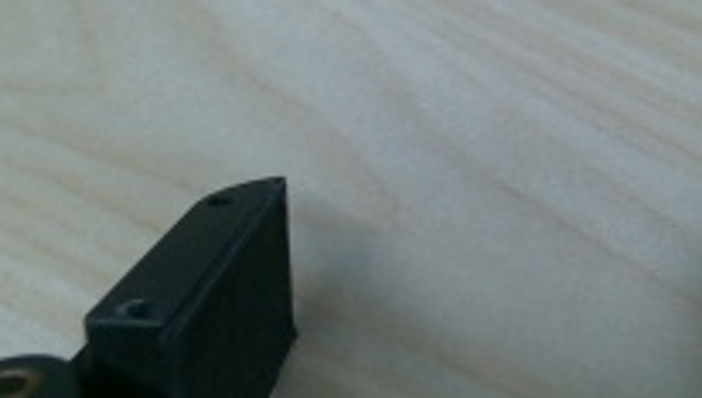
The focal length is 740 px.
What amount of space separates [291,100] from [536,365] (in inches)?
2.26

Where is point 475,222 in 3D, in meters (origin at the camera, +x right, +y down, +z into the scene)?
(0.019, 0.004, 0.111)

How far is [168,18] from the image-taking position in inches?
5.25

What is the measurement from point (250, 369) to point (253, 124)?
0.053m

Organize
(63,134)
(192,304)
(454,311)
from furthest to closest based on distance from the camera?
1. (63,134)
2. (454,311)
3. (192,304)

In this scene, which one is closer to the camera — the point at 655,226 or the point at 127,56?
the point at 655,226

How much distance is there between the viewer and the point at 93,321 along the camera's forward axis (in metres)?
0.064

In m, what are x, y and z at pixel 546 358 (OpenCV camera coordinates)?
(0.027, 0.022, 0.101)

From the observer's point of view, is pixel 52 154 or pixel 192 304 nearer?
pixel 192 304

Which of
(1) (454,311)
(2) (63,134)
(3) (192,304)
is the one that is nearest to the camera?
(3) (192,304)

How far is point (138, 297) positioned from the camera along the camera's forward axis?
6.6 centimetres

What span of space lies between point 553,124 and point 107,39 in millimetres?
77

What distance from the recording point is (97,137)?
0.125 meters

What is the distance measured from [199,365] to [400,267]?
47mm

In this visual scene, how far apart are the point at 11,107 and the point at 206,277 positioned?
3.02 inches

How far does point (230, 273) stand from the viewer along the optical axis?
0.238 ft

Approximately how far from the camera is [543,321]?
0.340 feet

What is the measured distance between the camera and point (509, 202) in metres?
0.111

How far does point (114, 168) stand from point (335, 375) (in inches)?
1.93

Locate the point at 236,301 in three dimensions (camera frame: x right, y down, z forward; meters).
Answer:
(-0.011, 0.010, 0.074)

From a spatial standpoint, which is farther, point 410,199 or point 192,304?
point 410,199

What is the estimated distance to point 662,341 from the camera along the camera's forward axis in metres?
0.100

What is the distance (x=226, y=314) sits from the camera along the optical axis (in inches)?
2.83
